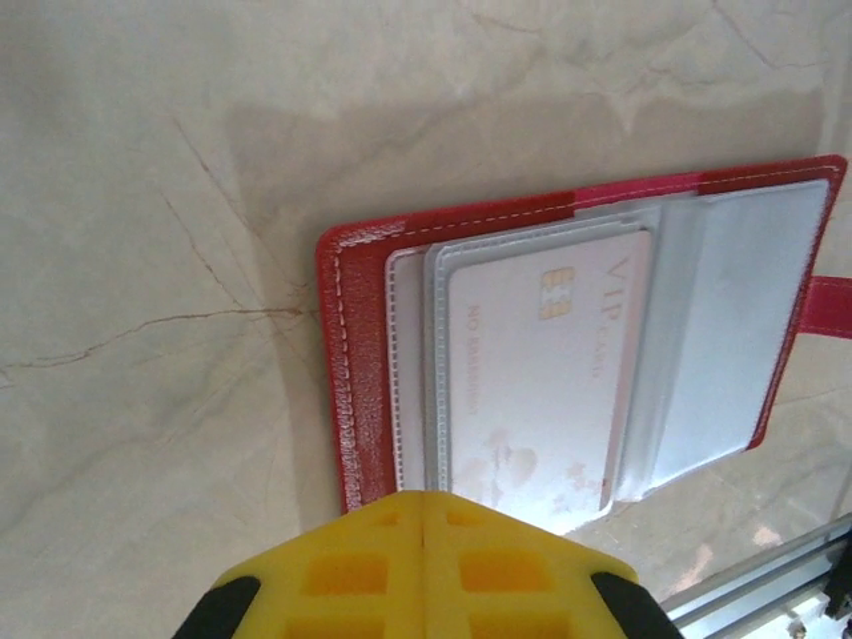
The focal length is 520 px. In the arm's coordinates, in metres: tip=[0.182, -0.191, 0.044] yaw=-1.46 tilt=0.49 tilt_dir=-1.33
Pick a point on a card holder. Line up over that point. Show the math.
Card holder: pixel (349, 401)
Where the gripper would land: (369, 447)
Gap right in the picture ≈ -0.005 m
Gap up in the picture ≈ 0.013 m
Picture right, in the arm's axes = (cos(yaw), sin(yaw)) = (cos(-1.46), sin(-1.46)) = (0.111, -0.994)
Picture up, in the arm's axes = (-sin(yaw), cos(yaw)) = (0.994, 0.111)
Move = gap right · picture right + gap up · picture up = -0.005 · (0.111, -0.994) + 0.013 · (0.994, 0.111) = (0.012, 0.006) m
Target = tip + move = (0.182, -0.191) + (0.012, 0.006) = (0.194, -0.185) m
Length of the move = √(0.012² + 0.006²) = 0.013 m
Lined up before moving (within 0.02 m)? 0.013 < 0.02, so yes
